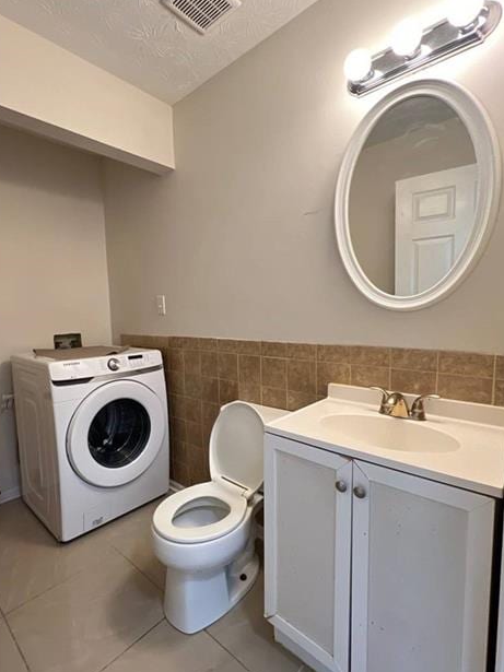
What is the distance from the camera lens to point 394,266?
1.32m

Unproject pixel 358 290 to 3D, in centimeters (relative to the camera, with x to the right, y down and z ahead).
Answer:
(40, -18, 138)

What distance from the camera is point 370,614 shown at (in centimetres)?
95

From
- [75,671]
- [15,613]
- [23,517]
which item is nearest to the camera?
[75,671]

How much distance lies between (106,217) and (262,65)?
1517 millimetres

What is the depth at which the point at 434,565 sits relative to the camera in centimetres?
85

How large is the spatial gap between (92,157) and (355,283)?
2214 mm

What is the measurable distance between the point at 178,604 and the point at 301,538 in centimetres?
61

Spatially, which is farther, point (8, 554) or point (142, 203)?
point (142, 203)

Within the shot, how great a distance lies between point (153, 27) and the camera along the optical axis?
1464 mm

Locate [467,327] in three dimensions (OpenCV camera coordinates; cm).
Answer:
(69, -3, 117)

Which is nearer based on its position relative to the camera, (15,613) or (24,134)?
(15,613)

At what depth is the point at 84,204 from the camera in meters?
2.46

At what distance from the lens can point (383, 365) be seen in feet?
4.41

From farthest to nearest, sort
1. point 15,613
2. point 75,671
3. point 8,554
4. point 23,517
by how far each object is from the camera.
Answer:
point 23,517 > point 8,554 > point 15,613 > point 75,671

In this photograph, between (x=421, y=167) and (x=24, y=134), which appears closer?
(x=421, y=167)

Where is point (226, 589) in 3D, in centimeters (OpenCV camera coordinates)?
(-11, 104, 139)

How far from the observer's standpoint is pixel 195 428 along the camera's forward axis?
209 centimetres

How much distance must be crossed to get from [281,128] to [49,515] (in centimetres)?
227

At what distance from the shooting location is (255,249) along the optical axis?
171 centimetres

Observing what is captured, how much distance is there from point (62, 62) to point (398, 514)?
2.16m

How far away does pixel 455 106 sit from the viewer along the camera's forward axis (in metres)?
1.17

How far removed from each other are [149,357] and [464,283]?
5.24 feet
